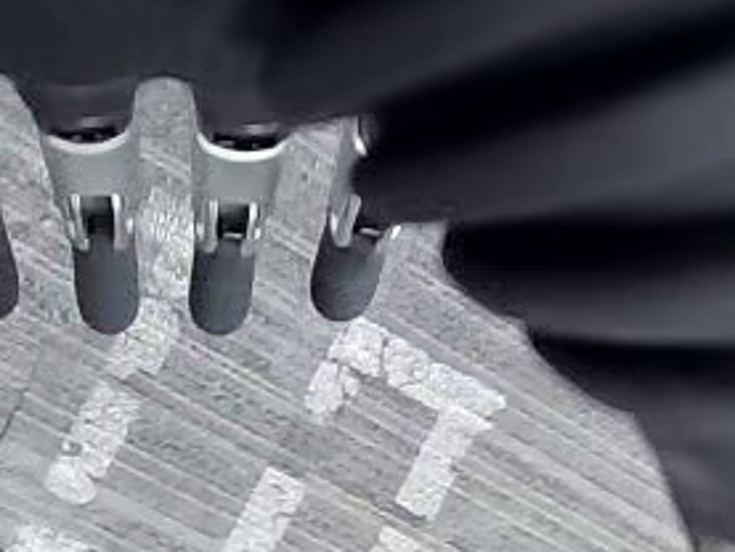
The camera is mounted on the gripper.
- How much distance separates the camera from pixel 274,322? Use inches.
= 26.7
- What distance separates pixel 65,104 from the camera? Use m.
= 0.114
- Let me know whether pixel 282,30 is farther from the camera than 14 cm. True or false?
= false
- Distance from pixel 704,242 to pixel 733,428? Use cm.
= 2.1
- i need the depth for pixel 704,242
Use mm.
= 82
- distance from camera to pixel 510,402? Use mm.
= 771
